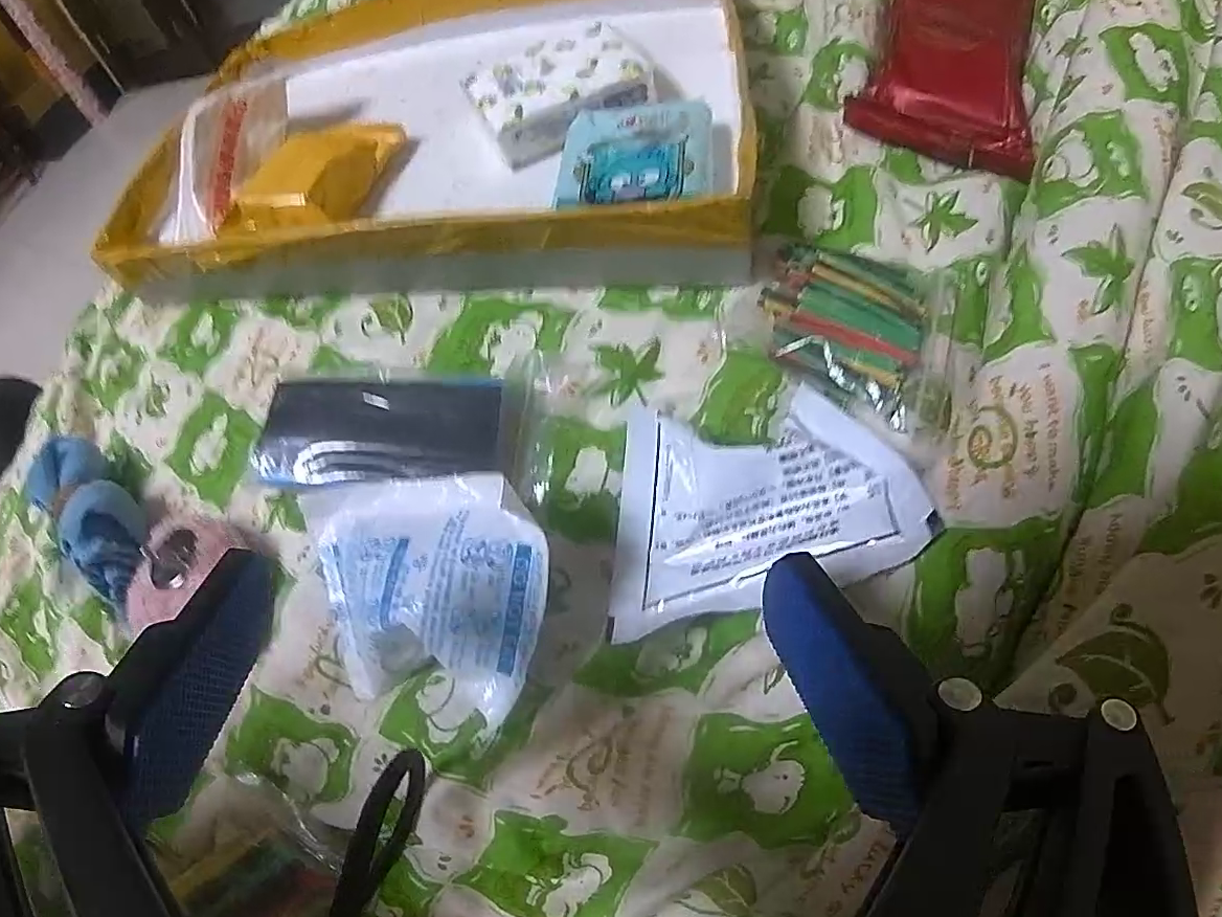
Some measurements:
### If the left half of the photo were blacked out, could you still see the part of the yellow-rimmed tray near (423,239)?
No.

### Would pushing the blue-printed plastic pouch to the right, as seen from the camera, move it toward the red foil packet near (946,71)?
Yes.

### If something were placed exactly halfway between the patterned tissue pack near (564,87) and the yellow packet near (318,171), would it appear to the left of the patterned tissue pack near (564,87)?
Yes.

### If the frame were rotated by two half-turns, where would the blue-printed plastic pouch sit relative to the blue cartoon pack near (632,165), right or left?
Left.

### Which vertical edge of the picture, right or left, is furthest from the yellow packet near (318,171)?
Right.

### Of the statements the blue cartoon pack near (632,165) is nearer or the blue-printed plastic pouch is nearer, regarding closeness to the lens, which one is an error?
The blue cartoon pack is nearer.

